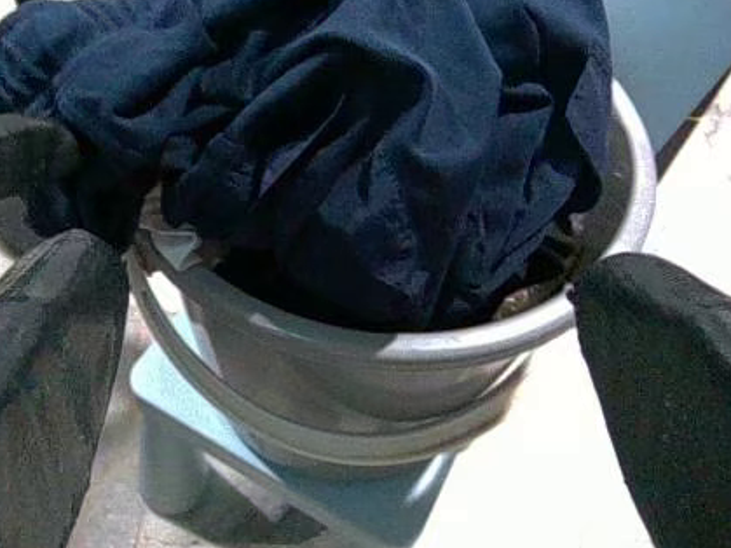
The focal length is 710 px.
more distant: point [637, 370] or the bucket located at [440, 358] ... the bucket located at [440, 358]
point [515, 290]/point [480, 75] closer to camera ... point [480, 75]
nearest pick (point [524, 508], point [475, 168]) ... point [475, 168]
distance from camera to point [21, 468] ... 6.4 centimeters
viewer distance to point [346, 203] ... 30.9 centimeters
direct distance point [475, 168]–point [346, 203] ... 5.8 centimeters
